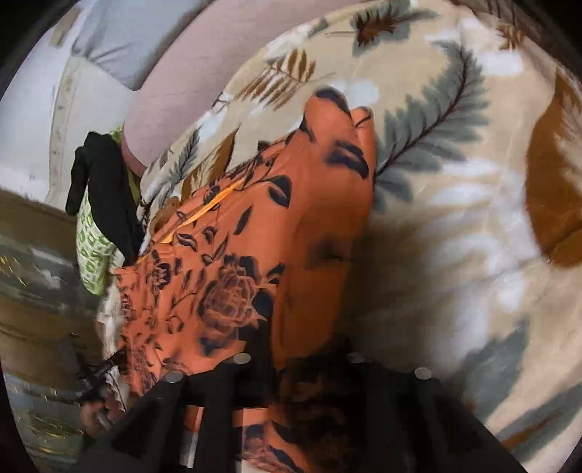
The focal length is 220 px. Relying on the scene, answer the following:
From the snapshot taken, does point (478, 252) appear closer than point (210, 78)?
Yes

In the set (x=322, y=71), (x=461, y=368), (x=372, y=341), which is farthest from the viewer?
(x=322, y=71)

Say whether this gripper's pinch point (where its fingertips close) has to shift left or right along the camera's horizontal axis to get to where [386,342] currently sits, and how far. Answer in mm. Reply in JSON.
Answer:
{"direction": "right", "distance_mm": 46}

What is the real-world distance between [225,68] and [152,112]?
0.205 m

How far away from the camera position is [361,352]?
10.7cm

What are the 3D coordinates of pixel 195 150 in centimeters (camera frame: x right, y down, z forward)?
(-16.3, -17.5, 31.4)

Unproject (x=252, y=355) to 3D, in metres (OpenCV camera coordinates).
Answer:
(-0.018, 0.043, 0.089)

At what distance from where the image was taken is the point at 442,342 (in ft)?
0.266

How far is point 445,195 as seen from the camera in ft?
0.316

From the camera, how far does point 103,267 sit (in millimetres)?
556

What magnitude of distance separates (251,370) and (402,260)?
0.292ft

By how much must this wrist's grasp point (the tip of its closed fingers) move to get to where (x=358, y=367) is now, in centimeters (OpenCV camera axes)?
(2.4, 0.8, -5.1)

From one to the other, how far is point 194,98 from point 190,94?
12mm

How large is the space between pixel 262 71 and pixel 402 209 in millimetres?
300

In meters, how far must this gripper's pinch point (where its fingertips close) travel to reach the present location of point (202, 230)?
0.122

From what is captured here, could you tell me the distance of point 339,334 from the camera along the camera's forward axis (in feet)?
0.385

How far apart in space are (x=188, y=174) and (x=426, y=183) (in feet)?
1.076

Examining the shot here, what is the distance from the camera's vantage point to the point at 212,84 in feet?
0.945

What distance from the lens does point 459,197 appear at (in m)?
0.090

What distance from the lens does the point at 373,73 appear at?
14.3cm

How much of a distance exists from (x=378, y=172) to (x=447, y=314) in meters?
0.093

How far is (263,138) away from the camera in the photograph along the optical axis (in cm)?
21.6

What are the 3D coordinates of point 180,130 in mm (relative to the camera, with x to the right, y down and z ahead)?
(-233, -257, 364)

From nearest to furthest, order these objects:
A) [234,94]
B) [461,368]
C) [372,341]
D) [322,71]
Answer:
[461,368] → [372,341] → [322,71] → [234,94]

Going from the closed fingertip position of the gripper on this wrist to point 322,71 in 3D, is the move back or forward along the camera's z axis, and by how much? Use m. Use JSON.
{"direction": "forward", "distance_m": 0.061}

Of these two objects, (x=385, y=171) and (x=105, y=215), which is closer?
(x=385, y=171)
